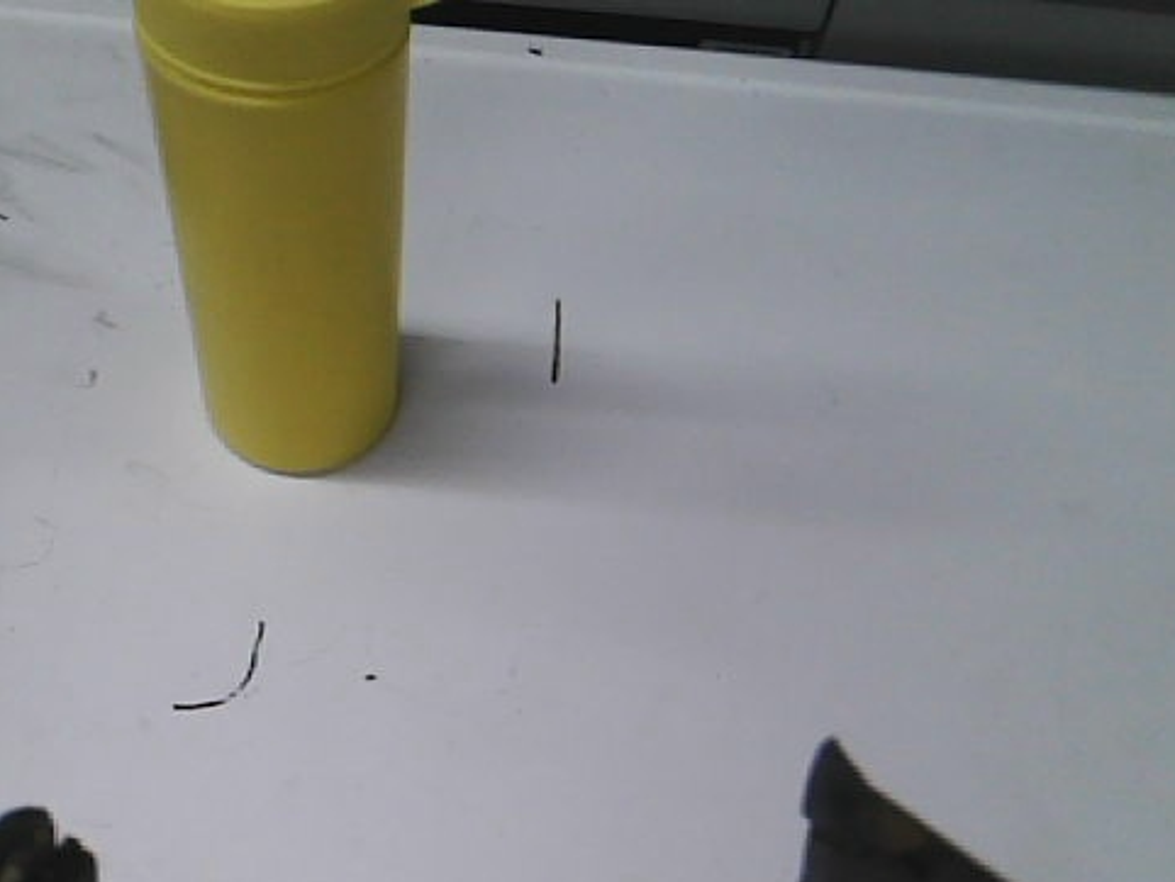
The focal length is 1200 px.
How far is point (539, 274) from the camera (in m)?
0.438
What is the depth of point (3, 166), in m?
0.451
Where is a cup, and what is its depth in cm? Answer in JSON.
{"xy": [281, 96], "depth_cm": 26.2}
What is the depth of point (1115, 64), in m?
0.508
